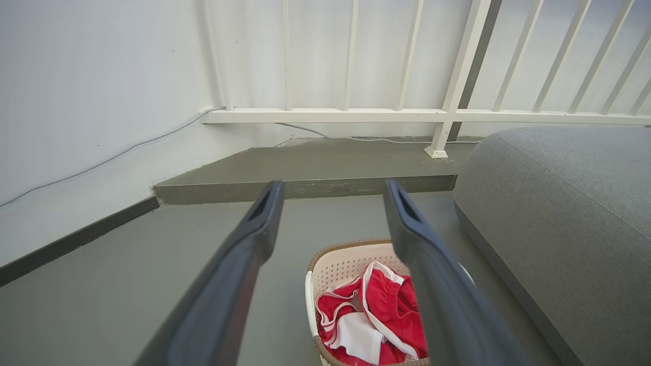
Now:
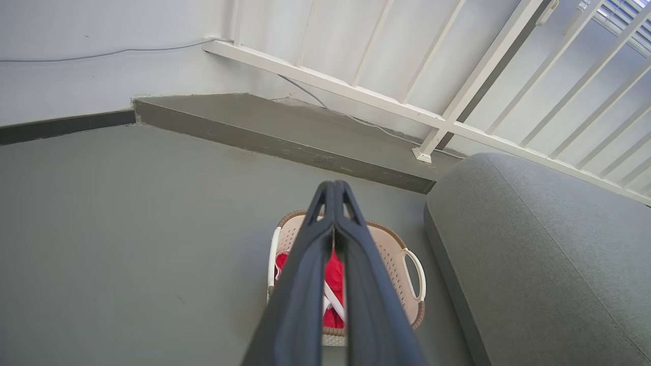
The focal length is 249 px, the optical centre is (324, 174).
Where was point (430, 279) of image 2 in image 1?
[483, 279]
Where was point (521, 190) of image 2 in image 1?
[546, 160]
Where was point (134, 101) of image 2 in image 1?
[153, 188]
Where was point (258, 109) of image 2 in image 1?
[265, 159]
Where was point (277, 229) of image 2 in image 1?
[308, 273]
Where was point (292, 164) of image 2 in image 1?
[311, 201]
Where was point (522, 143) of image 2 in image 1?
[534, 108]
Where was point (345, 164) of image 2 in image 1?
[361, 186]
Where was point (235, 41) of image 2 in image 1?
[227, 107]
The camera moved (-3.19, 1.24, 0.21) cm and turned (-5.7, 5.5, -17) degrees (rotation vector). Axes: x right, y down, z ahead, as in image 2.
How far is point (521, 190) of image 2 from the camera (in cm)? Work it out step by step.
Same point in image 1: (546, 160)
Lens distortion: too large to triangulate
Depth ≈ 52.7 cm
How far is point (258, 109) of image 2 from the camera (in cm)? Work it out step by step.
Same point in image 1: (265, 159)
Lens distortion: small
With the camera's turn undone = (265, 159) rotated by (5.7, -5.5, 17) degrees = (249, 112)
Shift in x = 249 − 258 = -9 px, too small to triangulate
Depth ≈ 89.0 cm
